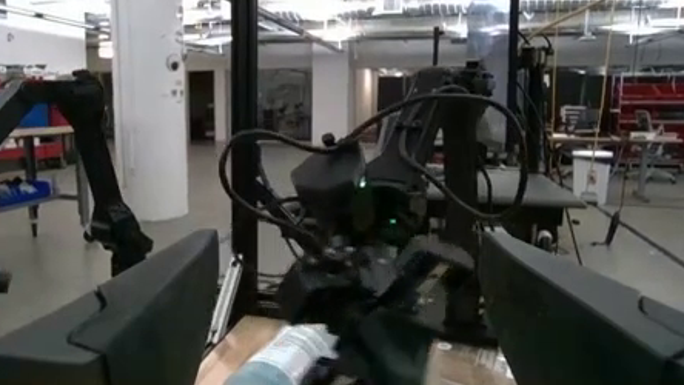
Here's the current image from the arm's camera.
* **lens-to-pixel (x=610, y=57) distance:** 17.4 feet
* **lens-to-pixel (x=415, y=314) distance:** 1.3 feet
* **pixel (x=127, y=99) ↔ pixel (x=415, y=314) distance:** 14.2 feet
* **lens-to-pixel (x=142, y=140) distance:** 14.1 feet
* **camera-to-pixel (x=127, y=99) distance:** 13.7 feet
